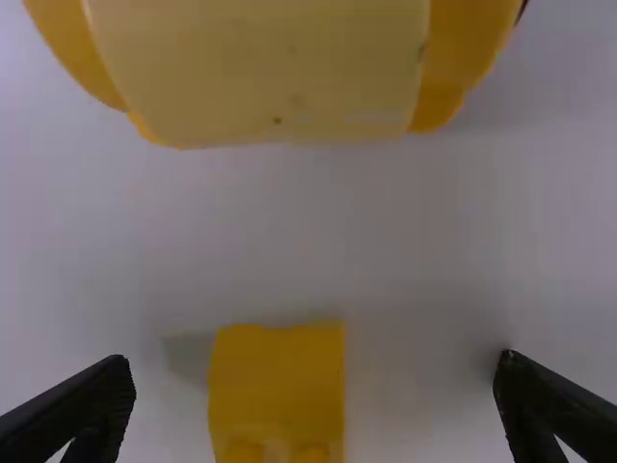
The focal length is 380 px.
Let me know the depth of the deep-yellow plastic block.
8.1 cm
